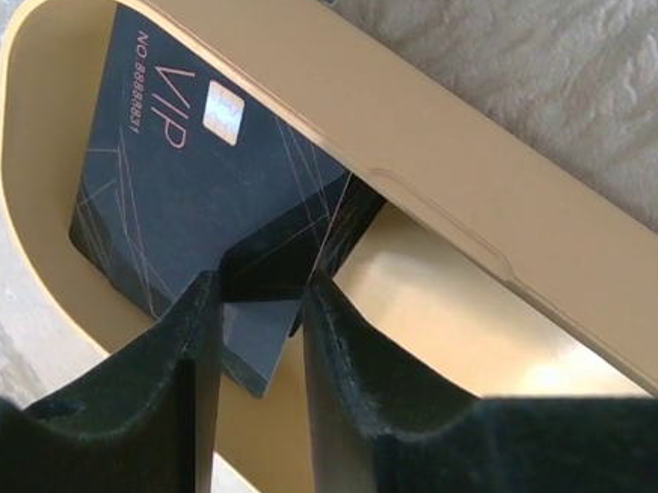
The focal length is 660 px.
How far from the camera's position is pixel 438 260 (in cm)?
15.1

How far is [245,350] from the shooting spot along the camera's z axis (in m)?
0.156

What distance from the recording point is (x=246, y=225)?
0.452 feet

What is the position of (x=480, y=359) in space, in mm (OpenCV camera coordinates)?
(35, 27, 160)

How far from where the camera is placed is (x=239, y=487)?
10.35 inches

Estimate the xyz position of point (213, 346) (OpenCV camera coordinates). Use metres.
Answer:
(-0.021, 0.018, 0.117)

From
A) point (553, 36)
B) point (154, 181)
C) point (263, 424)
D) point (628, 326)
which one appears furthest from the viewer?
point (263, 424)

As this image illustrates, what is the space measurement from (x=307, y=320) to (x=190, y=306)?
2.7 centimetres

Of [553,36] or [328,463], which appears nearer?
[328,463]

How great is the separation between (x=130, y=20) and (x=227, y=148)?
0.103ft

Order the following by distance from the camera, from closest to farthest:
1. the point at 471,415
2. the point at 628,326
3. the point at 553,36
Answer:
the point at 471,415
the point at 628,326
the point at 553,36

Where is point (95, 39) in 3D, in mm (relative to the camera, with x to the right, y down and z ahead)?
(-51, -45, 136)

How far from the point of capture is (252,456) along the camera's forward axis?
0.548 feet

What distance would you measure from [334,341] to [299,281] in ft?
0.123

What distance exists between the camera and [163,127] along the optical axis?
0.135 meters

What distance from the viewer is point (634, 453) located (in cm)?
3.5

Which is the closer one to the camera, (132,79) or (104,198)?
(132,79)

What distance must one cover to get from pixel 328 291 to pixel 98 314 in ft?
0.252

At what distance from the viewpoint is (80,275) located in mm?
176

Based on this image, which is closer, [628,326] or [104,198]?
[628,326]

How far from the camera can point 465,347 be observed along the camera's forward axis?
0.527 feet

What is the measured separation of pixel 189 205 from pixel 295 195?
0.029 meters

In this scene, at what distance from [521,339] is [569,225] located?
0.051 m
